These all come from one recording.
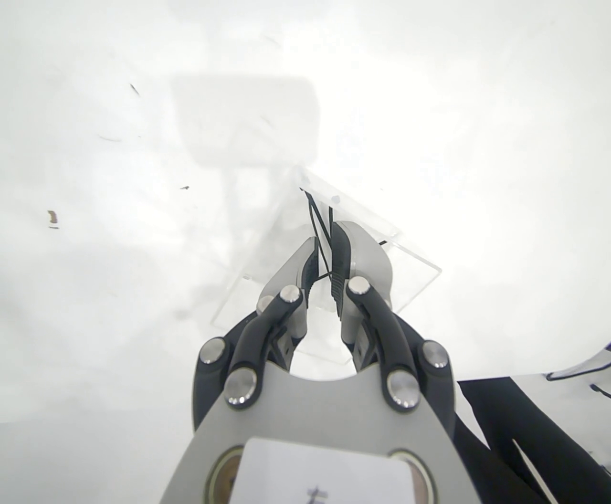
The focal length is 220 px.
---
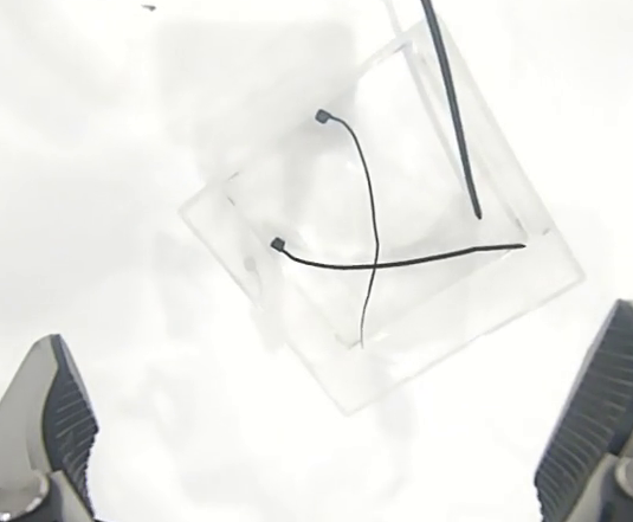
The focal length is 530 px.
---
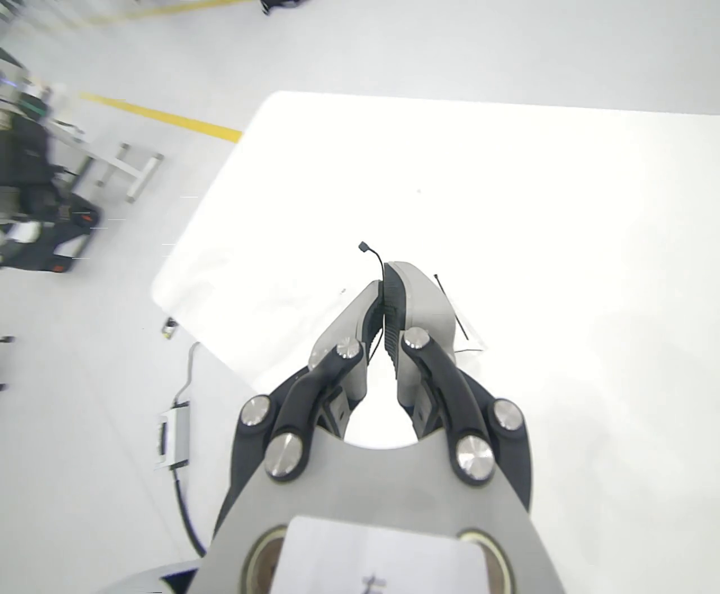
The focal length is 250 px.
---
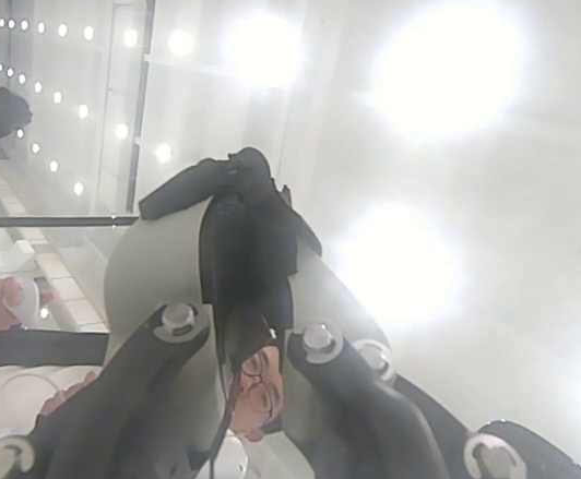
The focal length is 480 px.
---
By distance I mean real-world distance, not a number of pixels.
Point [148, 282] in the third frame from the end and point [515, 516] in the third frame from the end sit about 20.7 cm from each other.
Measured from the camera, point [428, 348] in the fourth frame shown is 313.0 cm away.
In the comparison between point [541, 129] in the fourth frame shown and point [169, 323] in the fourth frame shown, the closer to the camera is point [169, 323] in the fourth frame shown.
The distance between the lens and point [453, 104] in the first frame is 11.8 cm.
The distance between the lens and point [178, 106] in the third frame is 232.5 cm.
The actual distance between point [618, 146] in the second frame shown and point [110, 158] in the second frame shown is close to 18.8 cm.
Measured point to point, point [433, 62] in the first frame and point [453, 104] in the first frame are 2.4 cm apart.
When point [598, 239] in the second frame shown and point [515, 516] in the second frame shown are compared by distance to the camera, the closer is point [598, 239] in the second frame shown.
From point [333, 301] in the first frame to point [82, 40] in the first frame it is 20.2 cm.
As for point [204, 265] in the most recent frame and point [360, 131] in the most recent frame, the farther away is point [360, 131] in the most recent frame.
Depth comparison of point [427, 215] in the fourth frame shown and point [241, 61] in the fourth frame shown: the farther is point [241, 61] in the fourth frame shown.
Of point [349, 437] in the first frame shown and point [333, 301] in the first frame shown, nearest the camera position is point [349, 437] in the first frame shown.
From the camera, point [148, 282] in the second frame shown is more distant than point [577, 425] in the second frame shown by 12.8 cm.
